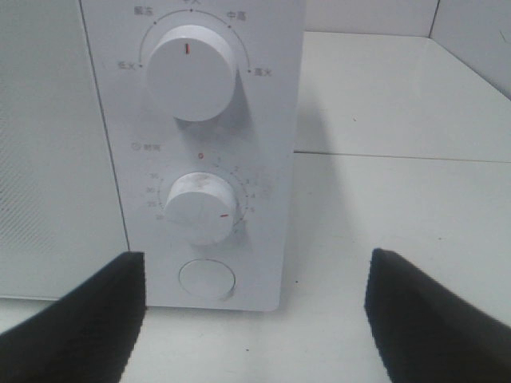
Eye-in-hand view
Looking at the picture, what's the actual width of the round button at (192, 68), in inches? Somewhere near 1.4 inches.
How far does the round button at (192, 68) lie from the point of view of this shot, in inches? It's 6.4 inches away.
